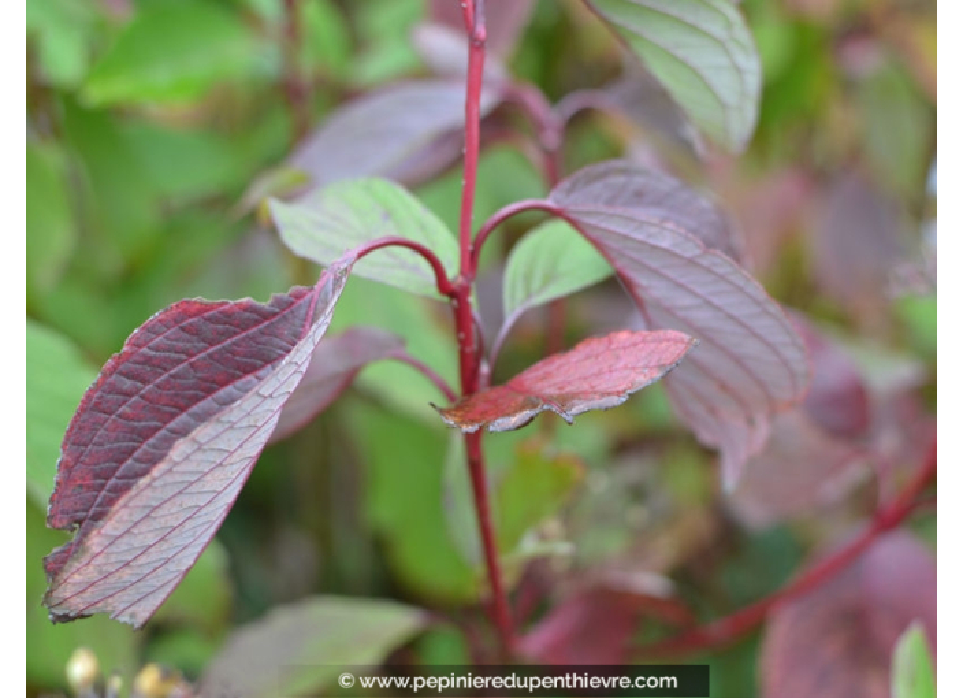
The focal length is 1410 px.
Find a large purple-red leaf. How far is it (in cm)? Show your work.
Location: (173, 444)
Endpoints: (55, 619), (339, 263)
Span in the image = √((339 - 55)² + (619 - 263)²) = 455 px
True span ≈ 8.1 cm
Distance from the camera = focal length × true span / span in the image = 1410 × 8.1 / 455 = 25.1 cm
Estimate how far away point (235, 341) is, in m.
0.258
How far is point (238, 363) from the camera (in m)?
0.257
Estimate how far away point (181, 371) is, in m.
0.255
